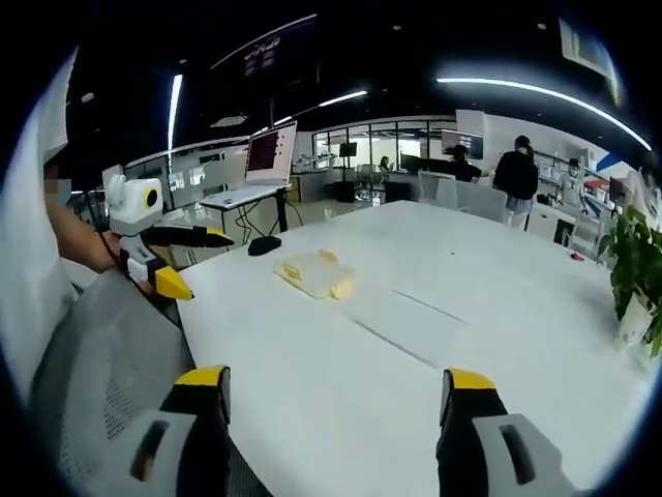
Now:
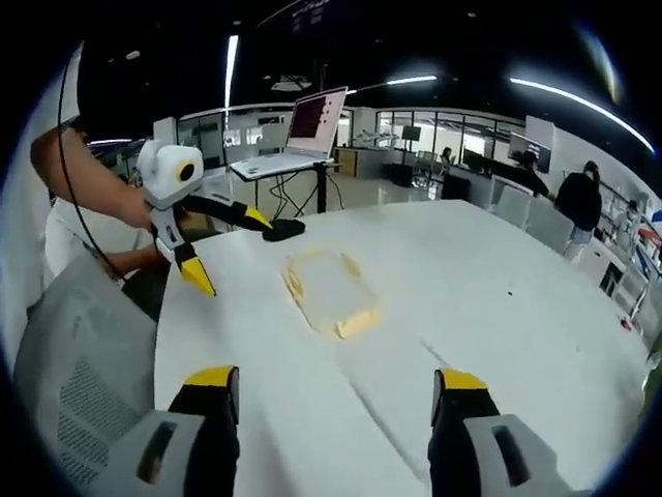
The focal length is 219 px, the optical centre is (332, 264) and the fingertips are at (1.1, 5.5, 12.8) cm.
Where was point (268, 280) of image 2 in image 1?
[265, 279]
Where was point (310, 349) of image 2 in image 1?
[318, 309]
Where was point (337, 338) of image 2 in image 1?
[333, 299]
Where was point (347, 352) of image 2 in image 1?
[343, 306]
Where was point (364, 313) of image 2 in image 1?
[348, 281]
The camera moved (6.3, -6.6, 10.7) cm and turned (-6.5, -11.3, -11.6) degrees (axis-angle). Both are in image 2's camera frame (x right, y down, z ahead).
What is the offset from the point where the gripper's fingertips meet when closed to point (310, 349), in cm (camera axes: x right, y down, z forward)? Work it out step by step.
Match in image 1: (318, 309)
Lens distortion: too large to triangulate
Depth ≈ 24.6 cm
Right of the camera ≈ -2.5 cm
Down from the camera ≈ 10.1 cm
From the fingertips = (right, down, depth) - fingertips = (-2.5, 10.1, 24.6) - (1.1, 5.5, 12.8) = (-3.6, 4.6, 11.8) cm
Would closing now pinch that exact spot? no
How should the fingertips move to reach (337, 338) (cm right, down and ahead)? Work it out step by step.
Match in image 1: (333, 299)
Lens distortion: small
Corrected for the turn = (333, 299) rotated by (6.5, 11.3, 11.6) degrees = (372, 278)
Shift in y = 278 - 338 = -60 px
Pixels from centre = 278 - 264 = 14 px
Depth = (focal length · move down - pixels from centre · move ahead) / shift = (219 · (-6.6) - 14 · 10.7) / (-60) = (-1445.4 - 149.8) / (-60) = -1595.2 / (-60) = 26.6 cm
Right of the camera ≈ 0.7 cm
Down from the camera ≈ 9.3 cm
From the fingertips = (right, down, depth) - fingertips = (0.7, 9.3, 26.6) - (1.1, 5.5, 12.8) = (-0.4, 3.8, 13.8) cm
Would closing now pinch that exact spot? no
